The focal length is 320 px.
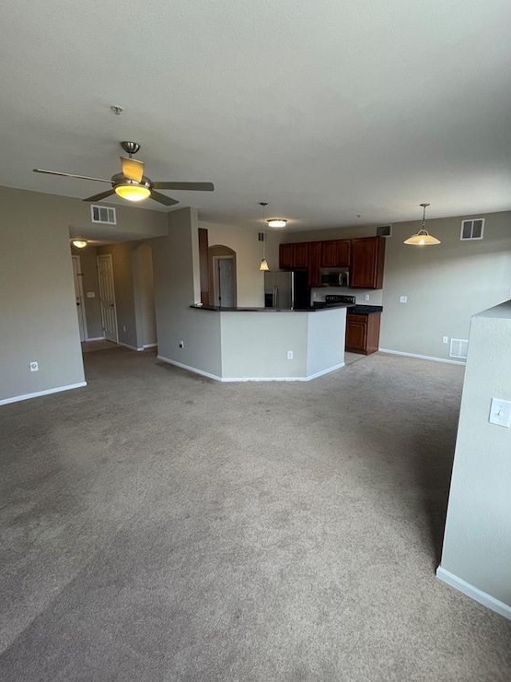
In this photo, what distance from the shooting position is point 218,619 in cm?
155

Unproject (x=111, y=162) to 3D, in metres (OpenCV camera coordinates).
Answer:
(-1.31, -1.64, 2.93)

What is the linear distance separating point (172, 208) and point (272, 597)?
4963 millimetres

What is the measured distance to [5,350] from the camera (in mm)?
4071

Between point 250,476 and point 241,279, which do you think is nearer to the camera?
point 250,476

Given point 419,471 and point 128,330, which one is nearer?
point 419,471

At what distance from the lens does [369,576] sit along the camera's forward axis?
173cm

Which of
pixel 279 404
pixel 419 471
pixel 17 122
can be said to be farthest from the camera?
pixel 279 404

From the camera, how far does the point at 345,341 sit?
6478mm

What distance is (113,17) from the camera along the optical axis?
1.28m

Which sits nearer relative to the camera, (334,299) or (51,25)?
(51,25)

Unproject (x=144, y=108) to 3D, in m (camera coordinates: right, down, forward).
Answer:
(-0.68, -1.44, 1.95)

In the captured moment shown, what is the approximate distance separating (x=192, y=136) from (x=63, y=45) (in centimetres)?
101

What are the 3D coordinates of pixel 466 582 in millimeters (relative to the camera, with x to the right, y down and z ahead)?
(1094, 1246, 1624)

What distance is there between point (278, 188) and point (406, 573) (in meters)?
3.68

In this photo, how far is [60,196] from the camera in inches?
165

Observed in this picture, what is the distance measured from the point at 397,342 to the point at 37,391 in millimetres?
6142

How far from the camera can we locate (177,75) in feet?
5.31

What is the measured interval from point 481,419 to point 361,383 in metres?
3.28

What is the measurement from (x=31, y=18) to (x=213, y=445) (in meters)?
2.95

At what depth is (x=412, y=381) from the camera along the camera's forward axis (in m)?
4.80

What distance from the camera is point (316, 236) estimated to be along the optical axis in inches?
281

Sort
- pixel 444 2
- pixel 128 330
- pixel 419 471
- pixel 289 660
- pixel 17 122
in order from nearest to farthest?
pixel 444 2 → pixel 289 660 → pixel 17 122 → pixel 419 471 → pixel 128 330
